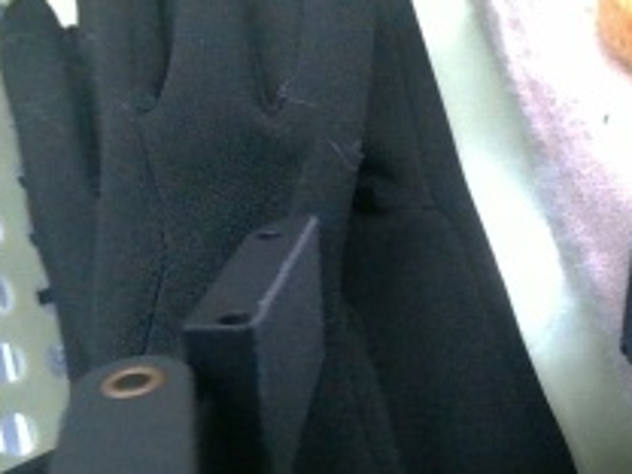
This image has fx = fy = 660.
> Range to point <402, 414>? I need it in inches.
5 inches
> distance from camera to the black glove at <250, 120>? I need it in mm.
144 millimeters
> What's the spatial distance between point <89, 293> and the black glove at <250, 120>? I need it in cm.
5 centimeters
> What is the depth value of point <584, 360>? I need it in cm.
13 centimeters
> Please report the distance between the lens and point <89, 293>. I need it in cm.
15 centimeters
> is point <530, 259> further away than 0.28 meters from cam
No
